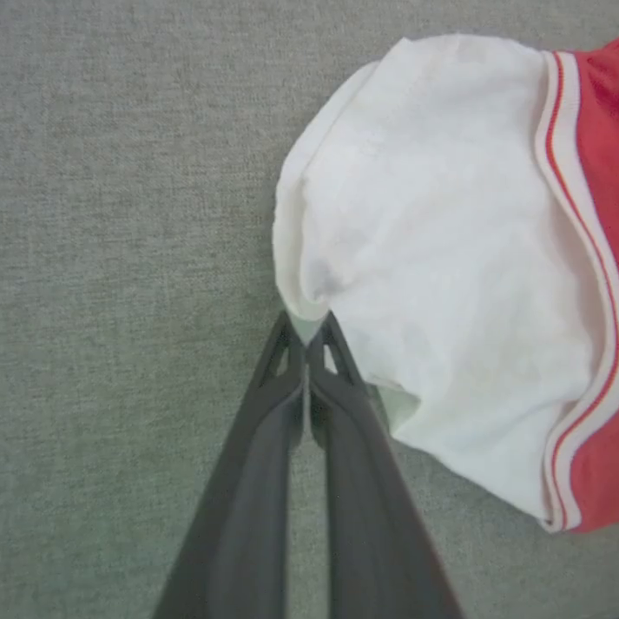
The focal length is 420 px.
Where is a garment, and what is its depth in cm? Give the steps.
Position in the image: (559, 229)
Edge pixels: (560, 52), (560, 529)
Span in the image = 529 − 52 = 477 px
Real span ≈ 16.1 cm
Depth = focal length × real span ÷ span in the image = 420 × 16.1 ÷ 477 = 14.2 cm
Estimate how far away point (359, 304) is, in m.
0.123
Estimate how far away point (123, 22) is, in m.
0.137
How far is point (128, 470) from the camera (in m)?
0.118
